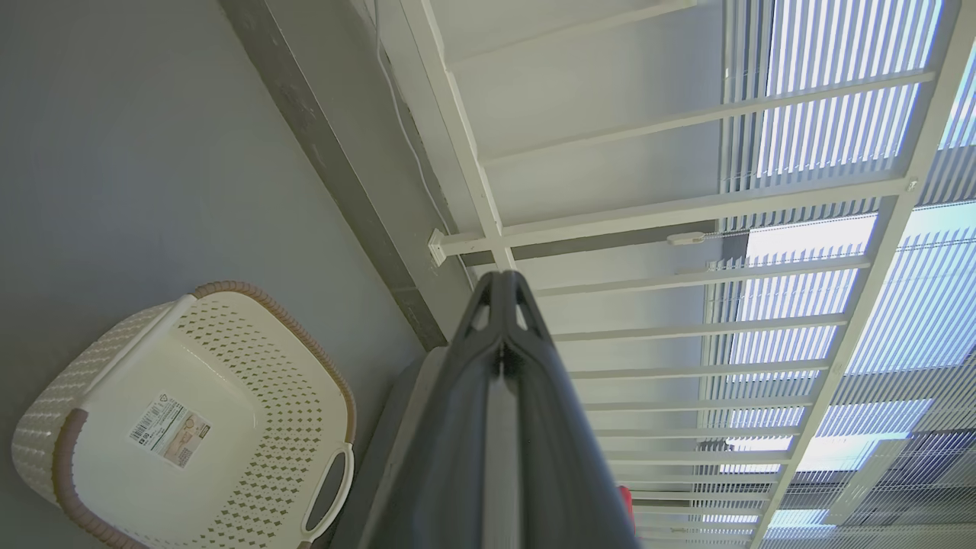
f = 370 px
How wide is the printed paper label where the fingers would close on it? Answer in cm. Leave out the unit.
7.2

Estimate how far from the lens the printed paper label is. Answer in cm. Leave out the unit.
39.9

